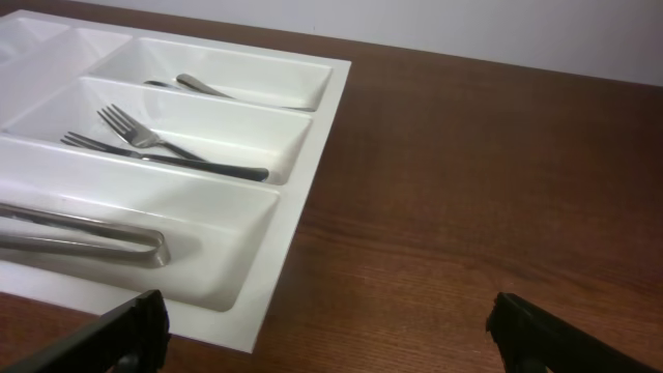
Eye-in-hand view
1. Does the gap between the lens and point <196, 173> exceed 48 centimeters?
No
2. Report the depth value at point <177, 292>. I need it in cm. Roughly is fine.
24 centimeters
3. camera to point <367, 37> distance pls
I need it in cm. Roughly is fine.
57 centimeters
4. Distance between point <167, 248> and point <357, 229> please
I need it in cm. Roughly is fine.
15 centimeters
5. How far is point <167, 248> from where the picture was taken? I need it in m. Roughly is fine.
0.26 meters
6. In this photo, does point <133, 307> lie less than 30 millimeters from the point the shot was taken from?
No
